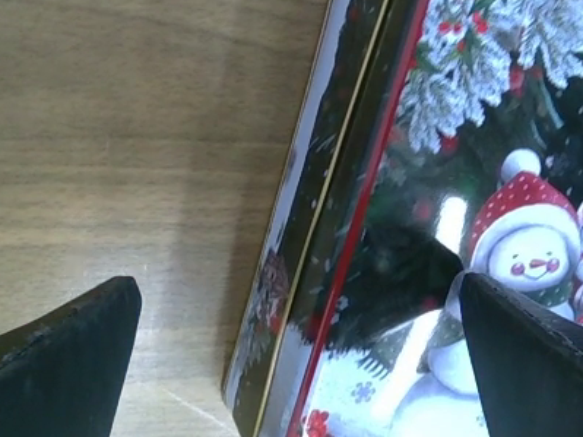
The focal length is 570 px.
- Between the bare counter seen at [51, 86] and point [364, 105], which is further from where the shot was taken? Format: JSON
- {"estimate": "bare counter seen at [51, 86]"}
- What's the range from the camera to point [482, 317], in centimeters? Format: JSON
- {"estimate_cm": 13.2}
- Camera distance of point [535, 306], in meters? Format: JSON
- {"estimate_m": 0.117}
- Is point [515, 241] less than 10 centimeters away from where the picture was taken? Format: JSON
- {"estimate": false}
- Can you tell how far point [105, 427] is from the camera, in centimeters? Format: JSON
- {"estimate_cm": 12.8}
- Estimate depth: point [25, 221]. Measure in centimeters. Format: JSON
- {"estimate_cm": 17.3}
